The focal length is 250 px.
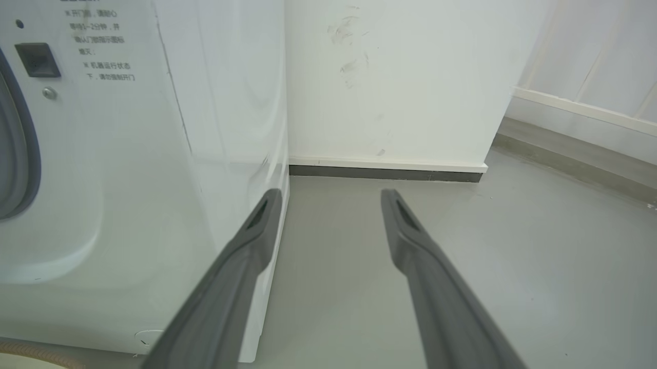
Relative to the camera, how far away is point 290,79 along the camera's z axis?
29.71 inches

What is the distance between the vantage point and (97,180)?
7.59 inches

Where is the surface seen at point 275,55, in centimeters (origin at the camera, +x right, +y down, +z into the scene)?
(-10.0, -24.9, 49.5)

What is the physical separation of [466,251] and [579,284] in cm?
27.0

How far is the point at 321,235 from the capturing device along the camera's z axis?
695 millimetres

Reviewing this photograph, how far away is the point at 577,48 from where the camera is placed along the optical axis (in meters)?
1.038

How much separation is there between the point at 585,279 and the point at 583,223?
0.264 metres

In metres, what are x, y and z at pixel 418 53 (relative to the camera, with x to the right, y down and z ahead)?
(0.255, -0.361, 0.703)

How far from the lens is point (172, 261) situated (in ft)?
0.824

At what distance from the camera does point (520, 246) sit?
69.0 centimetres

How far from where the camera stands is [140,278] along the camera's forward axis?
0.268 m

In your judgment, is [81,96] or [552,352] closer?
[81,96]

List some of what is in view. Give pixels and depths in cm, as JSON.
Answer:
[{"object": "dark skirting", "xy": [384, 172], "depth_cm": 90.5}, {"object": "white wall", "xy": [389, 77], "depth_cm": 74.0}, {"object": "washing machine", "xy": [128, 179], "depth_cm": 19.1}]

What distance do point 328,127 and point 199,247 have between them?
65.3 cm

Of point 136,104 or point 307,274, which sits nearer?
point 136,104

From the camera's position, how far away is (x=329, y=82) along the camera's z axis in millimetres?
755

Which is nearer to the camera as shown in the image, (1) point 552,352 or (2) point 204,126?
(2) point 204,126

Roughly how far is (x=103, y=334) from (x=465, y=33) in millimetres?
1001
